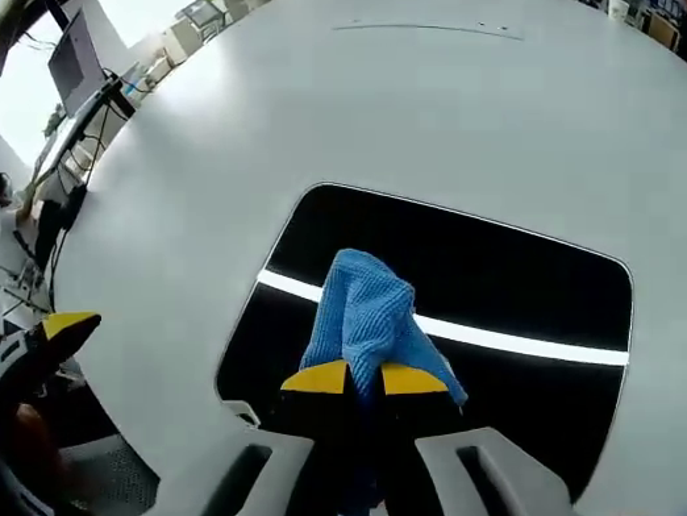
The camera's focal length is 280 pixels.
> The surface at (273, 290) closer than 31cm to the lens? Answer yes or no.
Yes
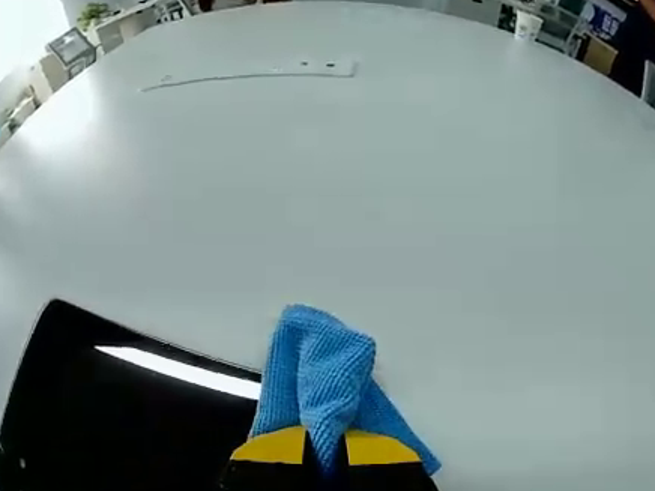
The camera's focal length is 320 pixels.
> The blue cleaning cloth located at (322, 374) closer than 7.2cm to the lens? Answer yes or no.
No
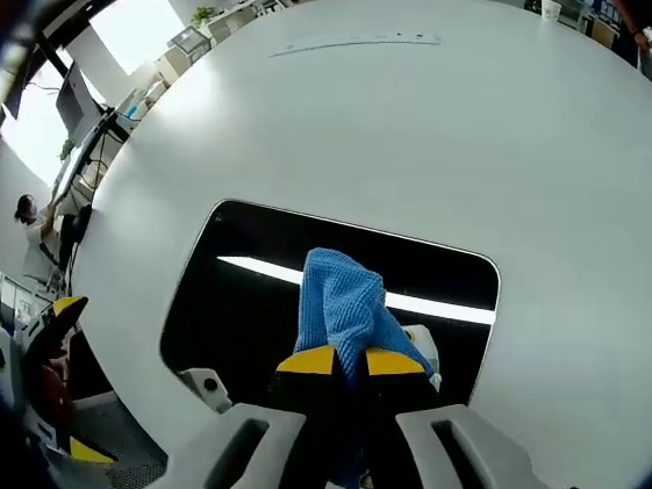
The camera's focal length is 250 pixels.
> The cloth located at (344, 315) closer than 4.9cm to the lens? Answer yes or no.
No
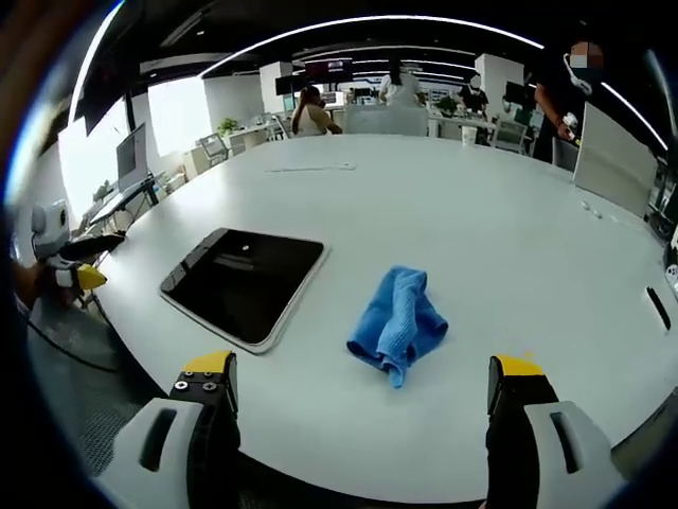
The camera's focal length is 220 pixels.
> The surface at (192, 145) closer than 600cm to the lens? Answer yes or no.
Yes
